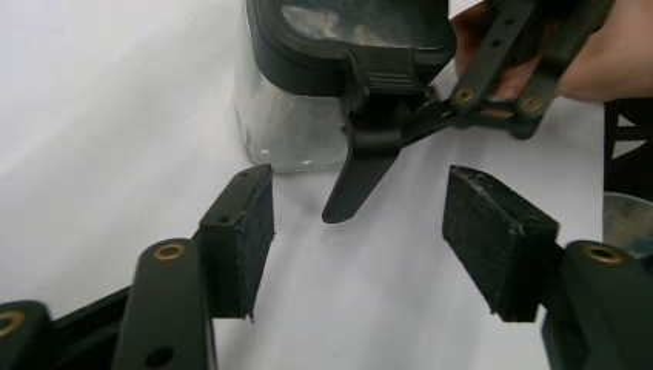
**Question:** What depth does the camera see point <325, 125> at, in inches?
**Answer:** Around 5.7in.

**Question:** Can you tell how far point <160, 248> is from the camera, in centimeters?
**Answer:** The depth is 6.8cm.

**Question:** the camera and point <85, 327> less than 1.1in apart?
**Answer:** Nope.

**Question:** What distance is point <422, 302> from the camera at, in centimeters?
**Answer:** That's 17.0cm.

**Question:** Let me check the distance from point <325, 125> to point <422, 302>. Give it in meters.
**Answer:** Around 0.102m, point to point.

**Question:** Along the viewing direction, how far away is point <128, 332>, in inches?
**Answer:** 1.9in or so.

